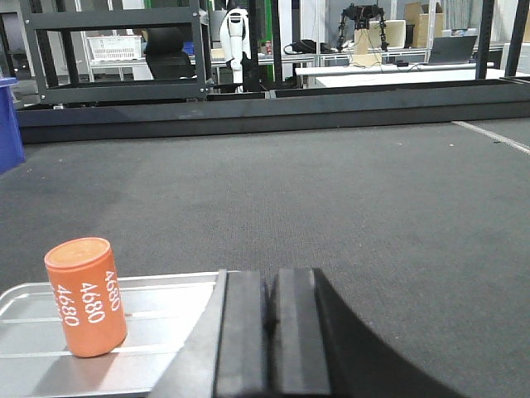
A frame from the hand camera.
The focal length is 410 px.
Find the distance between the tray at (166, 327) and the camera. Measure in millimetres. I'd say 342 mm.
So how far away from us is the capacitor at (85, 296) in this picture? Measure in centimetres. The camera is 29.6 cm from the capacitor at (85, 296).
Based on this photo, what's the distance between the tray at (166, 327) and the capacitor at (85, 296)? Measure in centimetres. Close to 7.6 cm.
